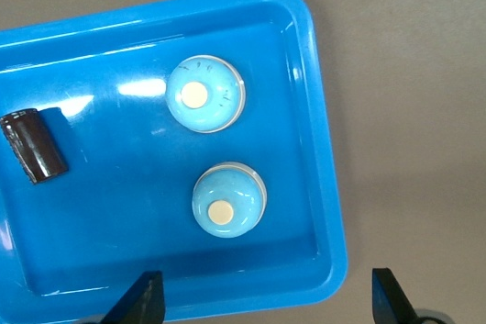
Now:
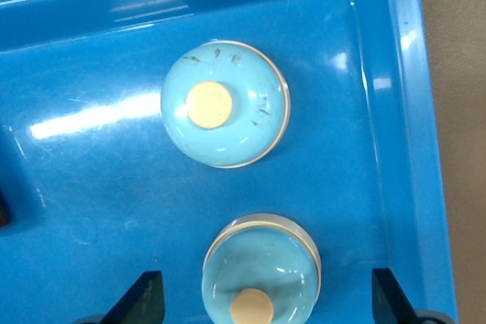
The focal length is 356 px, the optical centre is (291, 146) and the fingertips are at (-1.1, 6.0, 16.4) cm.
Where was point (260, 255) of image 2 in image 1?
[226, 183]
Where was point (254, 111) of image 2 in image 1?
[220, 98]
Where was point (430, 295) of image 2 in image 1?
[328, 223]
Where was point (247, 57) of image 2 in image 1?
[216, 66]
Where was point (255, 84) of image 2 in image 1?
[220, 83]
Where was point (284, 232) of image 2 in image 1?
[242, 171]
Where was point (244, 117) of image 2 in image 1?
[214, 102]
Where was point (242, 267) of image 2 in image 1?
[215, 189]
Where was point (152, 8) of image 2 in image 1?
[155, 36]
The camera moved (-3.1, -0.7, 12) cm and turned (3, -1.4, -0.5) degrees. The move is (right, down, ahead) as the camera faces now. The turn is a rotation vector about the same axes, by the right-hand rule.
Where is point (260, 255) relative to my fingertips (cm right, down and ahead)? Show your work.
Match in image 1: (226, 183)
Lens distortion: small
With the camera's turn undone = (226, 183) rotated by (-3, 1.4, 0.5) degrees = (234, 201)
Shift in y = 201 - 255 = -54 px
Pixels from centre = 201 - 146 = 55 px
Depth = (focal length × move down - pixels from centre × move ahead) / shift = (356 × (-0.7) - 55 × 12) / (-54) = (-249.2 - 660) / (-54) = -909.2 / (-54) = 16.8 cm
Right of the camera = (x - centre x) × depth / focal length = (260 - 291) × 16.8 / 356 = -1.5 cm
Down from the camera = (y - centre y) × depth / focal length = (255 - 146) × 16.8 / 356 = 5.1 cm
Offset = (right, down, depth) - fingertips = (-1.5, 5.1, 16.8) - (-1.1, 6.0, 16.4) = (-0.4, -0.9, 0.4) cm
Between the fingers? maybe
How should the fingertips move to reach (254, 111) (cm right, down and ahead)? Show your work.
Match in image 1: (220, 98)
Lens distortion: small
With the camera's turn undone = (220, 98) rotated by (-3, 1.4, 0.5) degrees = (230, 116)
Shift in x = 230 - 254 = -24 px
Pixels from centre = 230 - 291 = -61 px
Depth = (focal length × move right - pixels from centre × move ahead) / shift = (356 × (-3.1) - (-61) × 12) / (-24) = (-1103.6 - (-732)) / (-24) = -371.6 / (-24) = 15.5 cm
Right of the camera = (x - centre x) × depth / focal length = (254 - 291) × 15.5 / 356 = -1.6 cm
Down from the camera = (y - centre y) × depth / focal length = (111 - 146) × 15.5 / 356 = -1.5 cm
Offset = (right, down, depth) - fingertips = (-1.6, -1.5, 15.5) - (-1.1, 6.0, 16.4) = (-0.5, -7.5, -0.9) cm
Between the fingers? no
